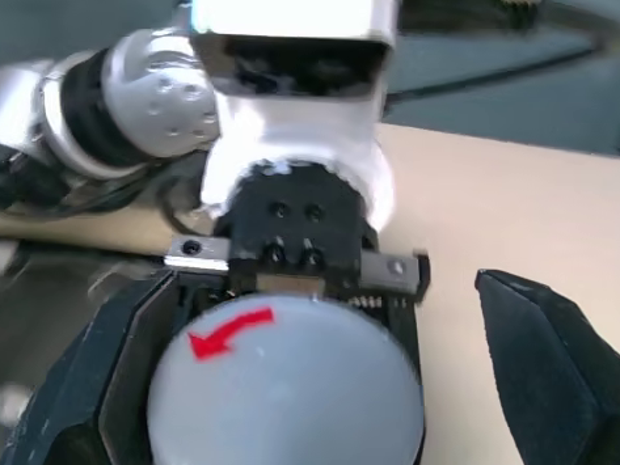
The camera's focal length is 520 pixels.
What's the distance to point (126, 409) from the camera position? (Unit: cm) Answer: around 8.6 cm
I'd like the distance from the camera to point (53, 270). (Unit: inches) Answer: around 47.1 in
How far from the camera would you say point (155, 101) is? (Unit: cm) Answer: around 27.5 cm
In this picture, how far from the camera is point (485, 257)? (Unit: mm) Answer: around 503 mm
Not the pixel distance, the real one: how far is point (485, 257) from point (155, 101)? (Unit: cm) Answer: around 35.1 cm
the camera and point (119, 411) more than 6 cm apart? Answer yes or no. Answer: yes
